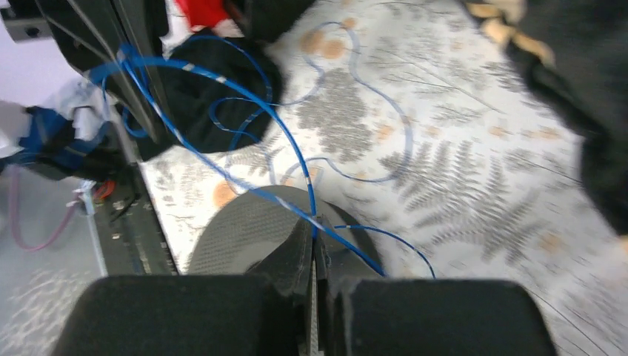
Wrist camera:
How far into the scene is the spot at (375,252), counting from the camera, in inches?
12.7 in
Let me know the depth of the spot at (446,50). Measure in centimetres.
34.7 cm
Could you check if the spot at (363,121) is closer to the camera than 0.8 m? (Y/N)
Y
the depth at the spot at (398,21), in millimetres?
383 mm
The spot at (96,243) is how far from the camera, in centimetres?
52.4 cm
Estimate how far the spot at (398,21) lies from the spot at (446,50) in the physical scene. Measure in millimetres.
75 mm
